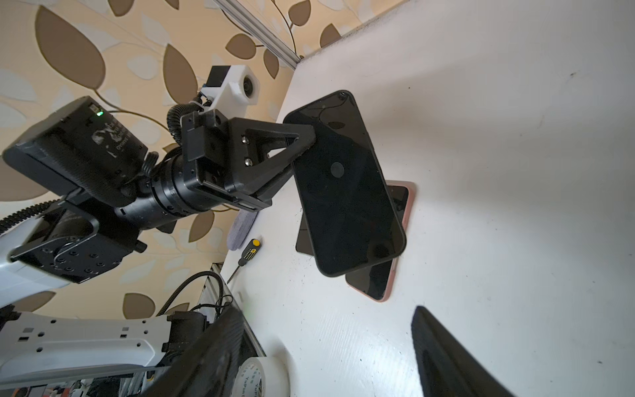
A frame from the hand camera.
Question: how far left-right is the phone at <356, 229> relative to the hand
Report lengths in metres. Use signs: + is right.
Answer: 0.027

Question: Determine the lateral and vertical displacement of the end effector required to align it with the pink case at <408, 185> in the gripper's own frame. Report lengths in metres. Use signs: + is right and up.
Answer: [0.121, -0.045]

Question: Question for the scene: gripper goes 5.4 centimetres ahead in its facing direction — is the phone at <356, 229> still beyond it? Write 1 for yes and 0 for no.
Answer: 1

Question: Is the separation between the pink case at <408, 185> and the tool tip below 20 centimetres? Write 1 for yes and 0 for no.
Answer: 0

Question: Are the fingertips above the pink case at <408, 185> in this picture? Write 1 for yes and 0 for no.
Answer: 0

